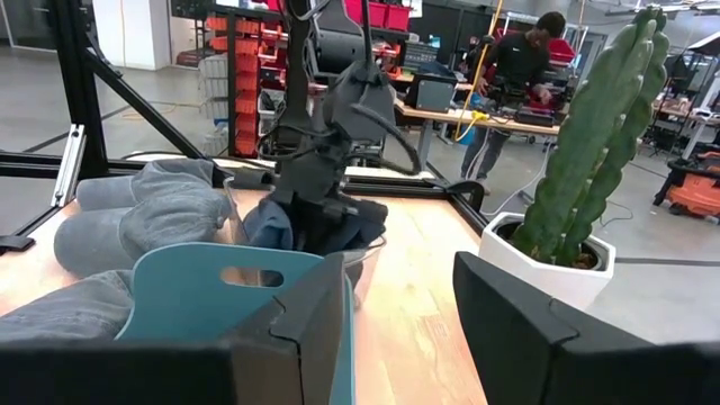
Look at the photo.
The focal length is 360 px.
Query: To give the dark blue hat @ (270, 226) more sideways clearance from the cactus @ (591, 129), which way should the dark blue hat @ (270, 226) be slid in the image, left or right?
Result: left
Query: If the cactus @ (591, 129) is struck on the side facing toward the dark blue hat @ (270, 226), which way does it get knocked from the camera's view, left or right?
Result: right
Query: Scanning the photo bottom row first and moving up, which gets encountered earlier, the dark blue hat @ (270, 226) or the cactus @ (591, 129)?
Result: the dark blue hat
